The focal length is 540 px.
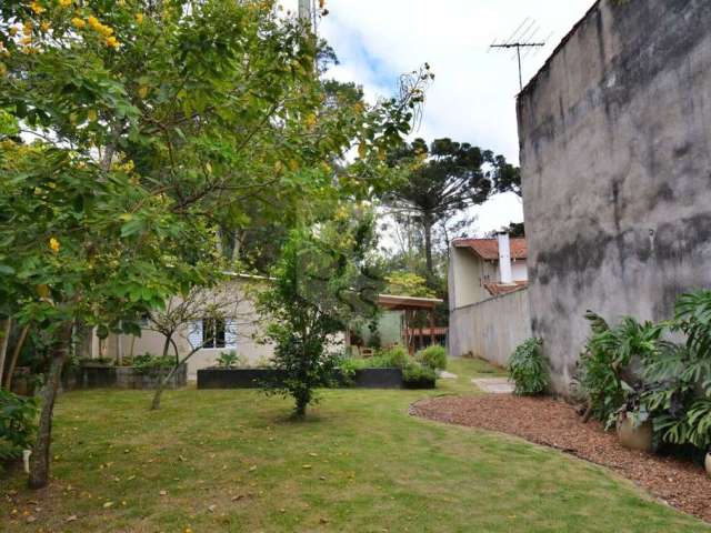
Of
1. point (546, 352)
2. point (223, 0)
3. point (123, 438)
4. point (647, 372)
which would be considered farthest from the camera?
point (546, 352)

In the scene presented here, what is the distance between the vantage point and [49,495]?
4789 mm

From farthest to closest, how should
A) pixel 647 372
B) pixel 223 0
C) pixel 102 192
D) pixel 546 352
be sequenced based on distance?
pixel 546 352 > pixel 647 372 > pixel 223 0 > pixel 102 192

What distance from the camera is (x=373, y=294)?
991cm

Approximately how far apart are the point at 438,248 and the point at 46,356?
30165 mm

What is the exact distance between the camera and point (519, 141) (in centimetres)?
1073

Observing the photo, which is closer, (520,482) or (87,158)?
(87,158)

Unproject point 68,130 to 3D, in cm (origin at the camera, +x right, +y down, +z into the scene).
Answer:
(-283, -134, 533)

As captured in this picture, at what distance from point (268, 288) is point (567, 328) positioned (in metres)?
5.01

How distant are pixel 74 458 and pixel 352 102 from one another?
5044mm

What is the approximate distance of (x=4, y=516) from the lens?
430 cm

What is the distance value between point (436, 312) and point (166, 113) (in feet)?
94.5

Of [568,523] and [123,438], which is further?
[123,438]

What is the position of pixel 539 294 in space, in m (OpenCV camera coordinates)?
(3.42, 0.53, 10.08)

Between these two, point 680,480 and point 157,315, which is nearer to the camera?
point 680,480

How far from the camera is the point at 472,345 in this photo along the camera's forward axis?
2106 centimetres

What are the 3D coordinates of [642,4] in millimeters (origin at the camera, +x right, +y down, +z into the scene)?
(3590, -3271, 6766)

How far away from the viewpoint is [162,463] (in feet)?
19.2

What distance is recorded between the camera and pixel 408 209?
31.7m

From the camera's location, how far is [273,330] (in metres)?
8.19

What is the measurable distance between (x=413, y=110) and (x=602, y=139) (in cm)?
397

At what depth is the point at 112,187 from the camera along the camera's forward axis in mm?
3939

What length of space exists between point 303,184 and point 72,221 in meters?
1.99
